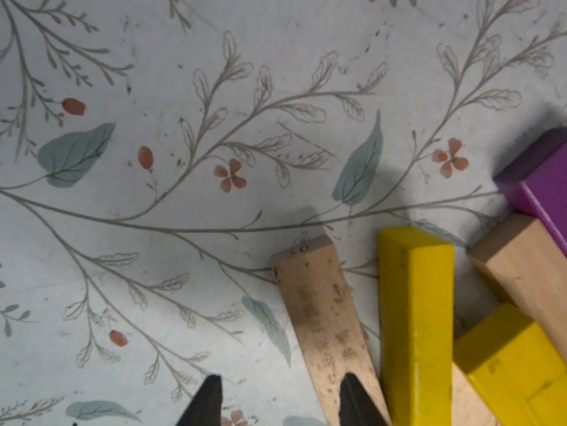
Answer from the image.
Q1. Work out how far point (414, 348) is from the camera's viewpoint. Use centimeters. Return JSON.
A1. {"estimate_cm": 10.1}

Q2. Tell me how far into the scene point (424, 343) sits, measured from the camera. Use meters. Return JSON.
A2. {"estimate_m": 0.100}

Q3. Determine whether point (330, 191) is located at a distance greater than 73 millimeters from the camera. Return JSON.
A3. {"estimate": true}

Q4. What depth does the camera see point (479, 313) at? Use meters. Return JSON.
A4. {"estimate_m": 0.131}

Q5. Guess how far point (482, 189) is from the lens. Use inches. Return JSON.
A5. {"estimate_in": 4.8}

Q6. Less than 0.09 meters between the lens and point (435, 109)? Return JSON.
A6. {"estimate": false}

